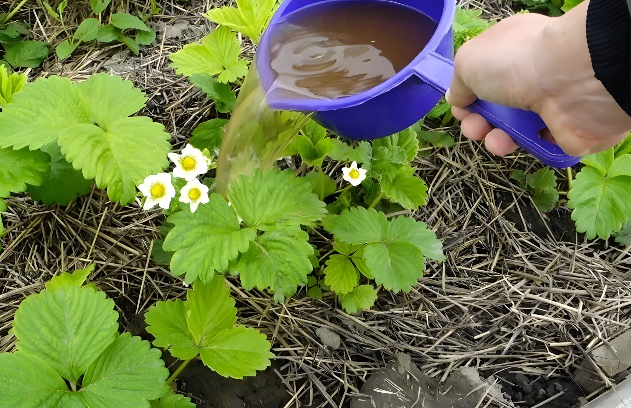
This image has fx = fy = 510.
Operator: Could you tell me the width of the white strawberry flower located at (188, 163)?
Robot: 2.9cm
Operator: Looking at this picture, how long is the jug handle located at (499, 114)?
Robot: 13.6cm
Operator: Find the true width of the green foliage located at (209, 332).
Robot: 10.3cm
